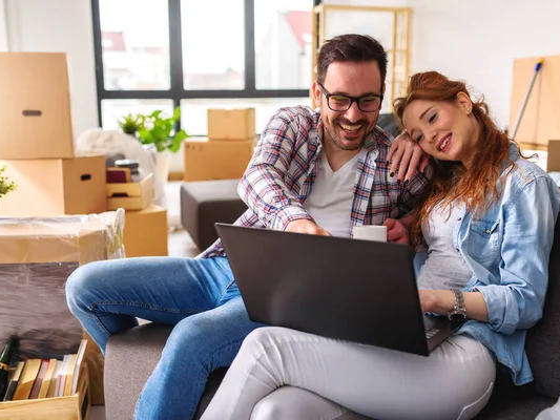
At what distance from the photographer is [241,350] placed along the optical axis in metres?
1.08

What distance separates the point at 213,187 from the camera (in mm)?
3426

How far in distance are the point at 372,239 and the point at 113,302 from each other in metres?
0.74

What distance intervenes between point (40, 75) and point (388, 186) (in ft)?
4.84

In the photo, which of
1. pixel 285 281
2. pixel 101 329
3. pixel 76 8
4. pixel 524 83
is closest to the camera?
pixel 285 281

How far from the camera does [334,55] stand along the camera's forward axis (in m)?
1.46

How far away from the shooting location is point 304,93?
22.0 feet

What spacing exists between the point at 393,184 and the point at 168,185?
4.87m

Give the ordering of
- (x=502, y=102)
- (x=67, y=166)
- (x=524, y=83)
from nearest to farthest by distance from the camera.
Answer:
(x=67, y=166) → (x=524, y=83) → (x=502, y=102)

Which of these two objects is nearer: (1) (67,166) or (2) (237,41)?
(1) (67,166)

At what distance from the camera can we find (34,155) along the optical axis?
2330 millimetres

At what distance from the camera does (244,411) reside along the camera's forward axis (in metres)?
1.03

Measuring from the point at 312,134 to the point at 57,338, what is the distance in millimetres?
995

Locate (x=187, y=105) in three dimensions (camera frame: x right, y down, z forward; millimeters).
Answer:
(-1036, -1171, 6507)

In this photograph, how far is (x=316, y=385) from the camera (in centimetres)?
103

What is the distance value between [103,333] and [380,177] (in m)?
0.81

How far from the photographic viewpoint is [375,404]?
1030 mm

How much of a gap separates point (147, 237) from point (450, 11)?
3783mm

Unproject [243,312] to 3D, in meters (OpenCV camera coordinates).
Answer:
(-0.08, 0.22, 1.28)

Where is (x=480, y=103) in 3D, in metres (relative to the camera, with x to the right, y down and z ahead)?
(0.46, -0.25, 1.34)

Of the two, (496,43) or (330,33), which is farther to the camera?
(330,33)

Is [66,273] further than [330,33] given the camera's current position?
No

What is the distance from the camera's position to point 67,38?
581cm
